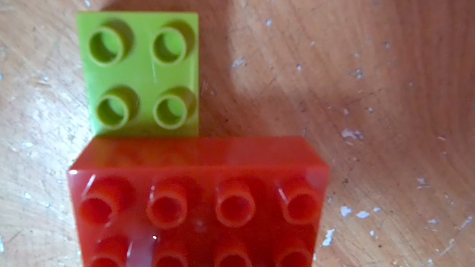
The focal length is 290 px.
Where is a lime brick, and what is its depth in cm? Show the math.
Position in the image: (138, 49)
Endpoints: (84, 74), (198, 74)
Size in pixels = 198 - 84 = 114 px
True size ≈ 3.1 cm
Depth = focal length × true size / size in pixels = 290 × 3.1 / 114 = 7.9 cm
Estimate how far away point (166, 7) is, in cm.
9.3
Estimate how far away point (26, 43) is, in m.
0.094
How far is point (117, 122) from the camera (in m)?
0.083
